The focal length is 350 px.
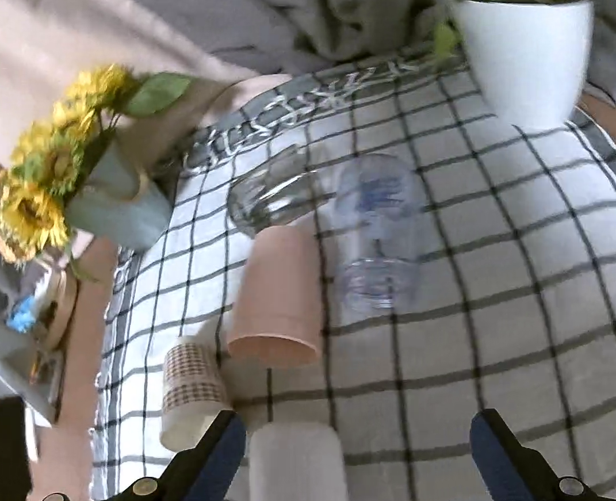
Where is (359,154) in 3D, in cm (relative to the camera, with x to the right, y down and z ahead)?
(5.7, -11.4, 40.2)

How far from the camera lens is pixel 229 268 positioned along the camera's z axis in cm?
40.2

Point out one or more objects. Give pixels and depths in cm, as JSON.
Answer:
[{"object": "sunflower vase", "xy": [111, 195], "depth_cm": 42.8}, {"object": "white plant pot", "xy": [525, 52], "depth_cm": 23.7}]

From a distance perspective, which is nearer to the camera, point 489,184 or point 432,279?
point 432,279

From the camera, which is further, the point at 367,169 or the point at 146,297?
the point at 146,297

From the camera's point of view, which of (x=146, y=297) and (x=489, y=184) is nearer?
(x=489, y=184)

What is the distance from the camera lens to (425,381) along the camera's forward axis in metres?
0.236

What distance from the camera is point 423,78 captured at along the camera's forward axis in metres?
0.431

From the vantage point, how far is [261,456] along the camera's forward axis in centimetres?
20.3

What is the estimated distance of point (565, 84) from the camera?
255 millimetres

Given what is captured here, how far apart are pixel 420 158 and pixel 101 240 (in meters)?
0.648

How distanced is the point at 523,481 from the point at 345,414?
206 mm

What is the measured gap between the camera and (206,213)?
0.488m

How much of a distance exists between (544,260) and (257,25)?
0.431m

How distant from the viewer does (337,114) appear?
18.48 inches

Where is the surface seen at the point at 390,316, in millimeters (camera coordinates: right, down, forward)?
(66, 53, 278)

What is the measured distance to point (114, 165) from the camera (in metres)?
0.420

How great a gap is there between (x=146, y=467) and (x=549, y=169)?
524 millimetres
